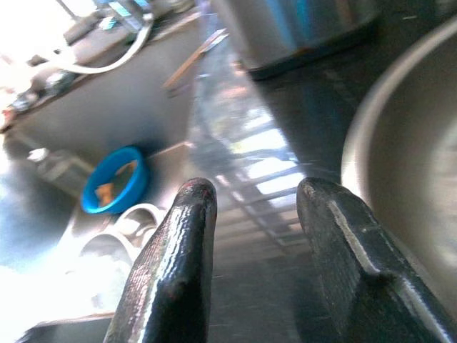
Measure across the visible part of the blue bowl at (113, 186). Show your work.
True size: about 15.9 cm
Edges: (88, 212), (142, 158)
Apparent size = sqrt((142 - 88)^2 + (212 - 158)^2) = 76 px
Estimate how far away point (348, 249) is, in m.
0.063
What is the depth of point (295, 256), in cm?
14.4
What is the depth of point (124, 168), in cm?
64.8
